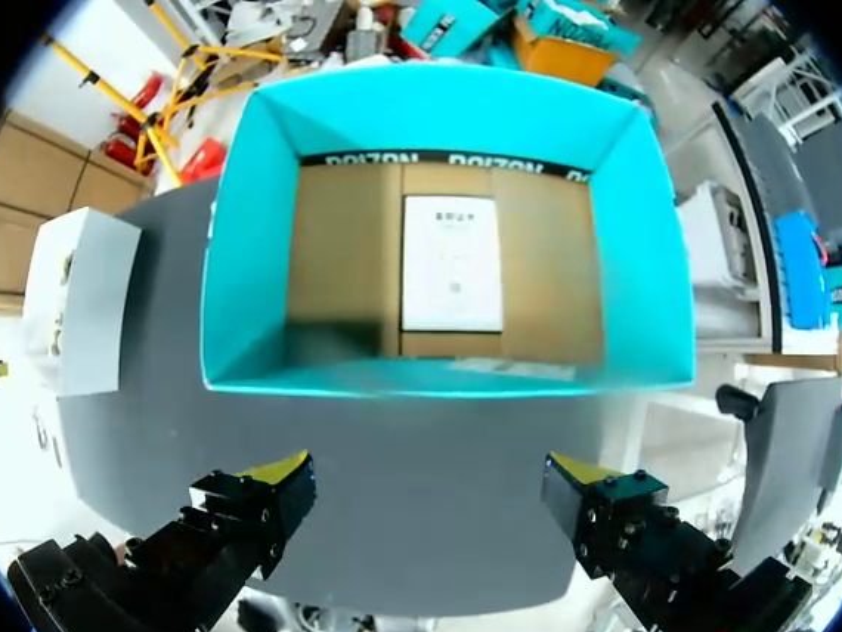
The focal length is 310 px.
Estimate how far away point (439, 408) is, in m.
0.350
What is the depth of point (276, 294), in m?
0.315
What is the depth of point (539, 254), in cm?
34.5
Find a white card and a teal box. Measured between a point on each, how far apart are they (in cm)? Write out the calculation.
White card: pixel (452, 291), depth: about 34.7 cm
Teal box: pixel (291, 121), depth: about 24.6 cm
Gap in the image plane: about 25.3 cm
Depth gap = 34.7 - 24.6 = 10.1 cm
Distance = sqrt(gap in the image plane^2 + depth gap^2) = sqrt(25.3^2 + 10.1^2) = 27.2 cm
